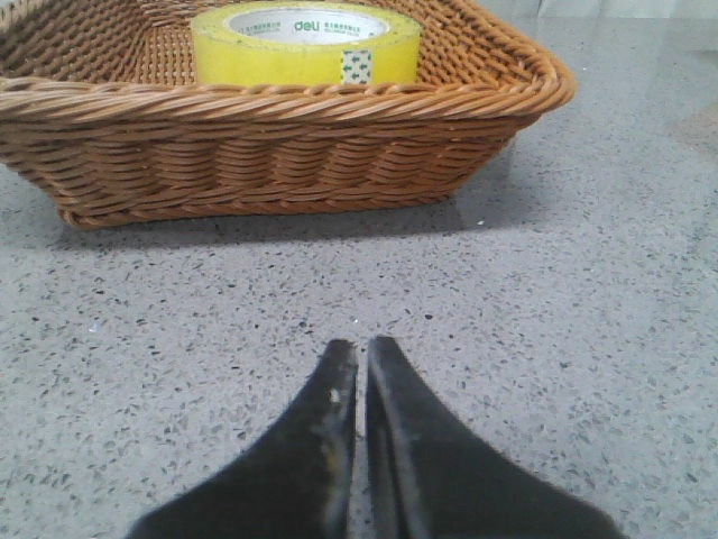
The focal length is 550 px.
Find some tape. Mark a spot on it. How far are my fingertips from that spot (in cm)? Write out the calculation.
Where the fingertips would meet: pixel (357, 404), depth: about 11.6 cm
Tape: pixel (305, 45), depth: about 22.7 cm
Forward = object depth - fingertip depth = 22.7 - 11.6 = 11.1 cm
Right of the fingertips: about -2.2 cm
Down from the fingertips: about -11.5 cm
Distance = sqrt(forward^2 + right^2 + down^2) = sqrt(11.1^2 + (-2.2)^2 + (-11.5)^2) = 16.1 cm
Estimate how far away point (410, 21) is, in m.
0.281
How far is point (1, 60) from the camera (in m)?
0.227
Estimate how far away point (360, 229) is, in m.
0.240
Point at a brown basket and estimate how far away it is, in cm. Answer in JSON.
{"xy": [281, 157], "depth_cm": 20.5}
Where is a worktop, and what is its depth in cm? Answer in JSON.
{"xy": [583, 292], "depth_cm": 21.3}
